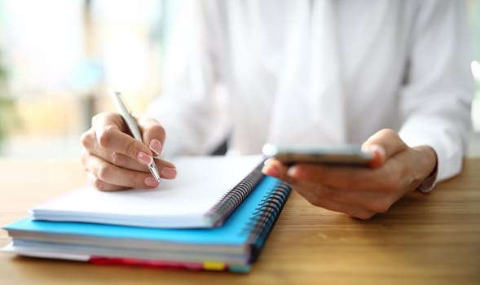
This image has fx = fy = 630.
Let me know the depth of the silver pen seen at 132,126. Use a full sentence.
The distance from the camera to the silver pen seen at 132,126 is 25.1 inches.
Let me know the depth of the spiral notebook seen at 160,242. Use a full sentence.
The distance from the camera to the spiral notebook seen at 160,242 is 18.8 inches.
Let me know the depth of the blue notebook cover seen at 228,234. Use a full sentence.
The distance from the camera to the blue notebook cover seen at 228,234 is 18.9 inches.
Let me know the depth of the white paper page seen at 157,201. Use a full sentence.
The distance from the camera to the white paper page seen at 157,201 is 21.5 inches.
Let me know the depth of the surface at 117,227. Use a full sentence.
The distance from the camera to the surface at 117,227 is 19.9 inches.
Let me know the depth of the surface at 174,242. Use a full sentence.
The distance from the camera to the surface at 174,242 is 18.7 inches.
